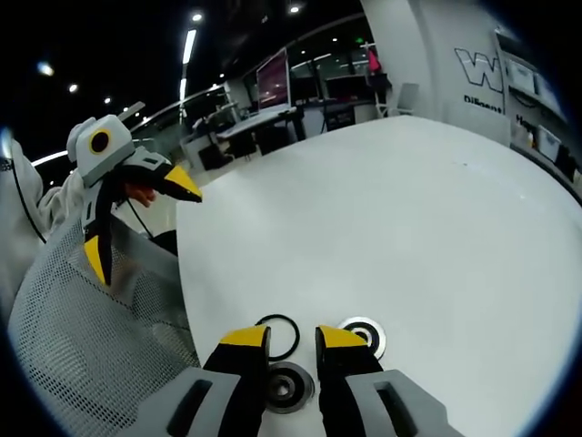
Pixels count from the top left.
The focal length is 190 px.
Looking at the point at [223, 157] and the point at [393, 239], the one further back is the point at [223, 157].
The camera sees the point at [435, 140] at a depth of 43.5 cm.
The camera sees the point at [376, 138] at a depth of 49.7 cm.
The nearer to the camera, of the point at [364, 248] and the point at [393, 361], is the point at [393, 361].
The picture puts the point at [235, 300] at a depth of 18.7 cm.
